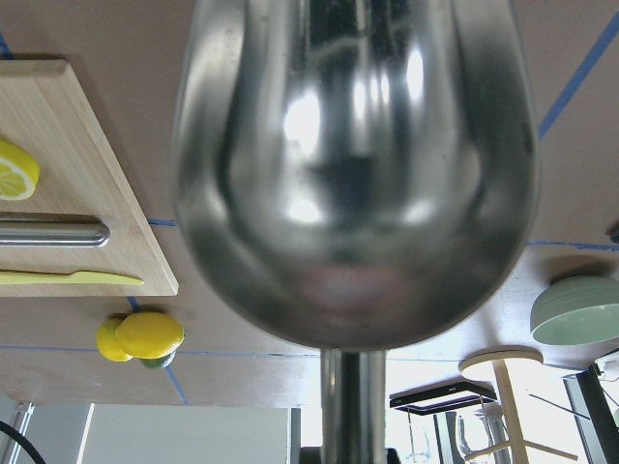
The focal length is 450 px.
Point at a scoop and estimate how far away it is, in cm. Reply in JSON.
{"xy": [355, 163], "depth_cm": 8.7}
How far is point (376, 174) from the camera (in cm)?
8.9
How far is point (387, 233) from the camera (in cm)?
9.1
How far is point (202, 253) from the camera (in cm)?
10.1
